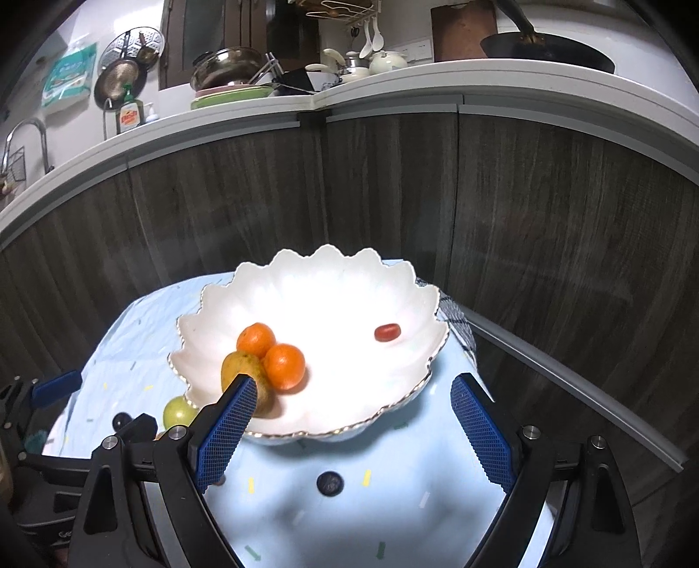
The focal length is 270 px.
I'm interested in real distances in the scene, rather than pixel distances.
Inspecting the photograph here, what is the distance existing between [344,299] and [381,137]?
1.004 feet

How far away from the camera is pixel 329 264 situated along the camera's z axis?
37.9 cm

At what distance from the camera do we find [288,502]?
0.541 ft

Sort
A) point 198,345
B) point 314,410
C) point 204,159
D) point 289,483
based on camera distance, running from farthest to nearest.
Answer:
1. point 204,159
2. point 198,345
3. point 314,410
4. point 289,483

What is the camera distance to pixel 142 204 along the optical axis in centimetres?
39.8

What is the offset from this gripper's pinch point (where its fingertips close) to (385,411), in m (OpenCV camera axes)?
(0.022, 0.042, 0.049)

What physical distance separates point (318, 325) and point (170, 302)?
29.8 centimetres

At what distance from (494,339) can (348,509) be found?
1.149 feet

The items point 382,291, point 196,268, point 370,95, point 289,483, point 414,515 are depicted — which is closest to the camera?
point 414,515

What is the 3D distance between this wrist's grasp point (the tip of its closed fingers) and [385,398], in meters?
0.107

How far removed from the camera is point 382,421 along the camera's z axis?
0.226 metres

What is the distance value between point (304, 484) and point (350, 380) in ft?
0.378

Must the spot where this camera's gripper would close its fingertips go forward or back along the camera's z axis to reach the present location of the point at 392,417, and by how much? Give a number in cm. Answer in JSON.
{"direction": "forward", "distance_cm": 9.9}

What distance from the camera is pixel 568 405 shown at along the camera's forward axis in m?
0.300

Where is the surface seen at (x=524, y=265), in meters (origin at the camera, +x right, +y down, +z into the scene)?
(0.234, -0.047, 0.313)

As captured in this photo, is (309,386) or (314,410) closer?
(314,410)

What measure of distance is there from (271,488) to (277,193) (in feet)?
1.928

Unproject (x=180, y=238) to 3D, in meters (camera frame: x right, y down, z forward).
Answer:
(-0.374, -0.134, 0.485)

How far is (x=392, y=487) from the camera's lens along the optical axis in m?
0.173

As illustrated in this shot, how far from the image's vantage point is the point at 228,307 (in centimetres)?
32.4

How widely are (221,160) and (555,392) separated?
761 millimetres

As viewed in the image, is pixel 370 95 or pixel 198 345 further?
pixel 370 95

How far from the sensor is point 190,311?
38.6 cm

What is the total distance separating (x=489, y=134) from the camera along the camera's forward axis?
27.1cm

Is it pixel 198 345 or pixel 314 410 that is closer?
pixel 314 410

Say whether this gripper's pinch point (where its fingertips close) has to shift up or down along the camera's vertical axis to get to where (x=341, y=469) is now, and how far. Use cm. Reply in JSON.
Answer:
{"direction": "down", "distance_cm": 10.3}

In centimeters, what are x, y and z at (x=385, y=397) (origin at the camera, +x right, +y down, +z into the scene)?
(2.8, 8.5, 22.2)
